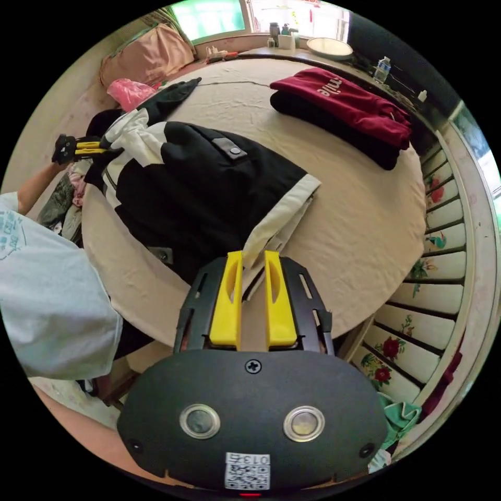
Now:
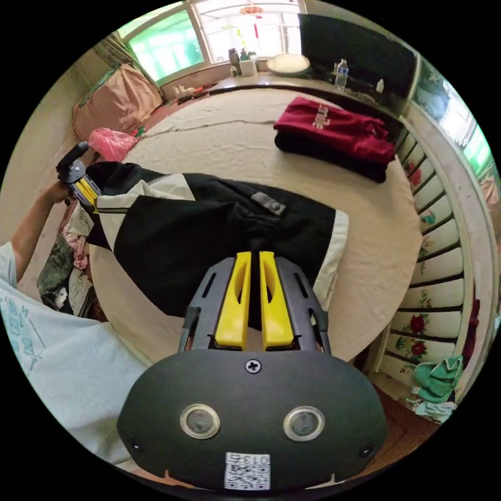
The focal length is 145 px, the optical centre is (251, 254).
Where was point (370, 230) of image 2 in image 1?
[354, 213]
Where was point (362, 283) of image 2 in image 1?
[324, 271]
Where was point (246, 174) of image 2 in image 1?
[230, 127]
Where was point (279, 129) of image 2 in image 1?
[276, 88]
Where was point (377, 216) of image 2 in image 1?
[369, 202]
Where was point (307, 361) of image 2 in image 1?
on the gripper
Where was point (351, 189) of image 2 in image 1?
[345, 163]
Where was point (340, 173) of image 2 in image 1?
[337, 144]
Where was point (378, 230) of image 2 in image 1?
[366, 217]
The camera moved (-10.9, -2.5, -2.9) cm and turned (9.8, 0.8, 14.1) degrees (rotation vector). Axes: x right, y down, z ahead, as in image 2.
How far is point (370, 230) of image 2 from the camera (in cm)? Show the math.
In image 1: (354, 213)
Lens distortion: too large to triangulate
Depth by eye: about 27.2 cm
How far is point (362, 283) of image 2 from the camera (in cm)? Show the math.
In image 1: (324, 271)
Lens distortion: too large to triangulate
Depth by eye: about 25.0 cm
